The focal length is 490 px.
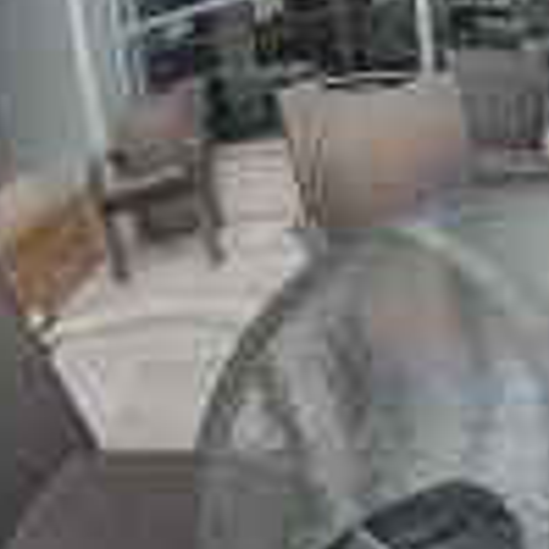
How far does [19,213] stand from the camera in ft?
9.394

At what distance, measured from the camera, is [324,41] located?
277.7 cm

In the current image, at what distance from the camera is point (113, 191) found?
2.496 meters

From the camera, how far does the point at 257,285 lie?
2232 millimetres

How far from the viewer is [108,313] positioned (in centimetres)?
76.5

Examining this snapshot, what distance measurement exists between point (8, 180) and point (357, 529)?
3.510 meters

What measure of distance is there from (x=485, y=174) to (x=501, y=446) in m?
1.829

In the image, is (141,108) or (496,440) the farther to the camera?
(141,108)

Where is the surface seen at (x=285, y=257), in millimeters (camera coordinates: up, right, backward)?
(86, 52, -2431)

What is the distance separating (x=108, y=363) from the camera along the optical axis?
77.17 inches

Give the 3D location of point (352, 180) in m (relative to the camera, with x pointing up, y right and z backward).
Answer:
(0.245, 0.186, -1.214)

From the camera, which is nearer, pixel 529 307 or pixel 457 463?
pixel 457 463

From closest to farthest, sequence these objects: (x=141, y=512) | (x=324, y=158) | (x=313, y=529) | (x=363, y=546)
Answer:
(x=363, y=546)
(x=313, y=529)
(x=141, y=512)
(x=324, y=158)

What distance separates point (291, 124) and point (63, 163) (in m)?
2.191

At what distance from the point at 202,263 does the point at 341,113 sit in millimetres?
1545

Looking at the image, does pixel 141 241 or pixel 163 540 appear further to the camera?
pixel 141 241

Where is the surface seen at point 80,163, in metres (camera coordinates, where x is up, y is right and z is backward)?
(0.753, -1.224, -2.814)

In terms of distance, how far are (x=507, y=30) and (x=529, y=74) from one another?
60.0 cm

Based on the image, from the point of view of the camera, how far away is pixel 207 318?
64.8 cm

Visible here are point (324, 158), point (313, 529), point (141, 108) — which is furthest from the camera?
point (141, 108)

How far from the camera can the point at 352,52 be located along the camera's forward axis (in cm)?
275.2

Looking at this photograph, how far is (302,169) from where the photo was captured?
3.925 ft

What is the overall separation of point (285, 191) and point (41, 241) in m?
1.455
